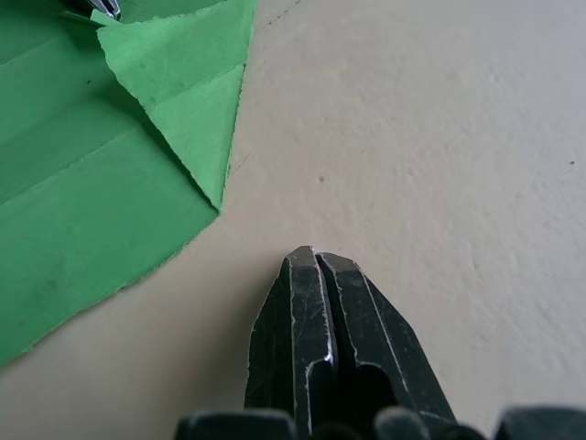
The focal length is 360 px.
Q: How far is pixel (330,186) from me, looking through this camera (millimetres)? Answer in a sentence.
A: Pixel (330,186) lies at roughly 116 mm from the camera.
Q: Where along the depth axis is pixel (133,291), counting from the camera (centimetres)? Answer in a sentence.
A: The depth of pixel (133,291) is 10.4 cm.
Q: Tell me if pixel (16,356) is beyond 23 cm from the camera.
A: no
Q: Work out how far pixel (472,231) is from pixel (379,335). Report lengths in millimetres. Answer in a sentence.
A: A string stretched from pixel (472,231) to pixel (379,335) would measure 59 mm.
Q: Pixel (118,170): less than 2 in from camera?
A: no
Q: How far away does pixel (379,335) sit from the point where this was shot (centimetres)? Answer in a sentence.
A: From the viewpoint of this photo, pixel (379,335) is 6.4 cm away.
